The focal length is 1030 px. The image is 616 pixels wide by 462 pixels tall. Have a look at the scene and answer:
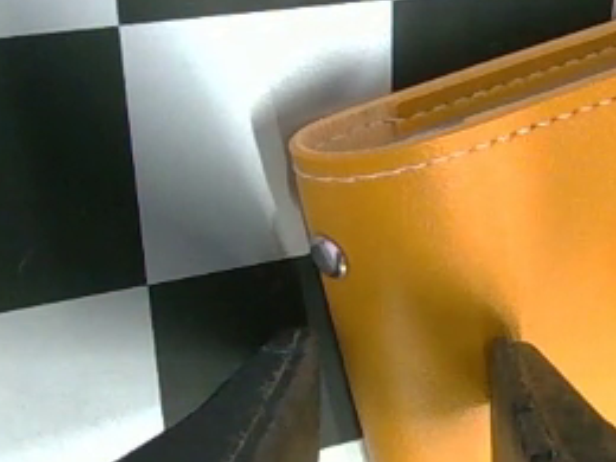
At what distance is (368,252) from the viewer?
5.30 inches

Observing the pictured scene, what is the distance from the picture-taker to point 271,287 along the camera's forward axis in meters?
0.147

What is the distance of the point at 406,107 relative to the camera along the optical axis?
139 mm

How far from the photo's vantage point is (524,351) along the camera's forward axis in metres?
0.134

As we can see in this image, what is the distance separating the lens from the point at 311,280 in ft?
0.489

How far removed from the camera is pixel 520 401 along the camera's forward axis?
0.113 m

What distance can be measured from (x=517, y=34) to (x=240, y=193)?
0.045 meters

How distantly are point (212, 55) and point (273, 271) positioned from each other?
33mm

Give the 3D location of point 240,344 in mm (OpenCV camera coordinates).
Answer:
(-9, 16, 150)

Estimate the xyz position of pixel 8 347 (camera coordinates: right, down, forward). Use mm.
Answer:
(-38, 15, 138)

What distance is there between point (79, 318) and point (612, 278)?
0.074m

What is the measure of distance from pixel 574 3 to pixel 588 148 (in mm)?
25

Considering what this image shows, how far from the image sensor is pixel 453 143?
0.418 ft

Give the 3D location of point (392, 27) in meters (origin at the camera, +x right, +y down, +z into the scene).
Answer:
(0.012, -0.027, 0.136)

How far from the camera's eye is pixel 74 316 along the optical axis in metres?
0.139

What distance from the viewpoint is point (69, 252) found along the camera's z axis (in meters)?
0.135
